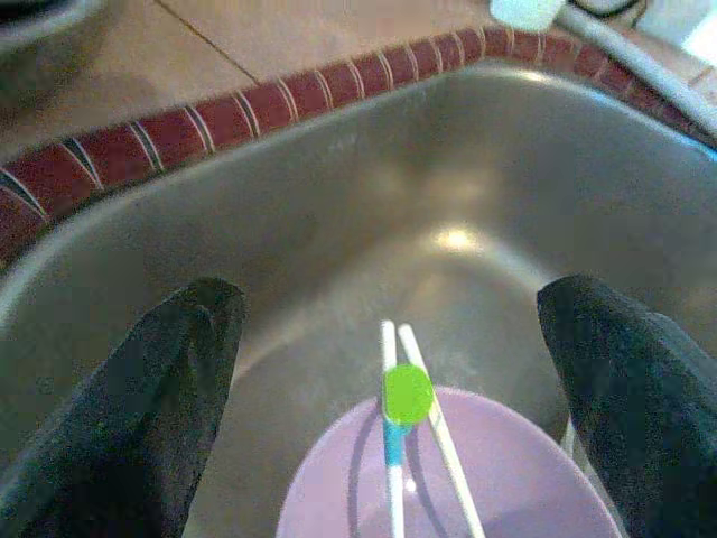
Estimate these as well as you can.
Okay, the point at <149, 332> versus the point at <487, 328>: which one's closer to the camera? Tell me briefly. The point at <149, 332>, it seems.
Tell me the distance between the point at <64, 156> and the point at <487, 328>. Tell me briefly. 24.5 centimeters
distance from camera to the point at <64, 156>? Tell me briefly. About 13.5 centimeters.
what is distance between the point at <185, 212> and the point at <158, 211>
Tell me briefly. 1.1 centimeters
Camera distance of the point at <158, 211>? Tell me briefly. 15.7 centimeters from the camera.
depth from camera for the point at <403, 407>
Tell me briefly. It's roughly 20.0 centimeters from the lens.
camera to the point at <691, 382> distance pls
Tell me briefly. About 6.1 centimeters.
